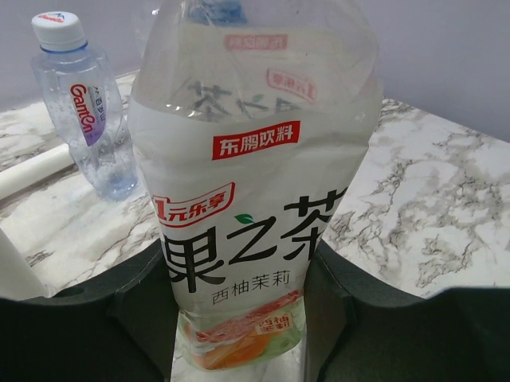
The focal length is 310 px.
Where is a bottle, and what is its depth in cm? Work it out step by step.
Position in the image: (75, 77)
Endpoints: (51, 117), (119, 93)
Apparent span = sqrt((119 - 51)**2 + (117 - 93)**2) = 72 px
Actual span ~ 6.0 cm
Distance = focal length * actual span / apparent span = 310 * 6.0 / 72 = 25.8 cm
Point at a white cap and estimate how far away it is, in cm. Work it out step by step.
Position in the image: (59, 31)
Endpoints: (37, 38), (80, 23)
Apparent span = sqrt((80 - 37)**2 + (38 - 23)**2) = 46 px
Actual span ~ 3.1 cm
Distance = focal length * actual span / apparent span = 310 * 3.1 / 46 = 20.9 cm
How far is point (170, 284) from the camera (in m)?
0.111
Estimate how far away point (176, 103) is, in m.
0.072
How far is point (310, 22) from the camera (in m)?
0.080
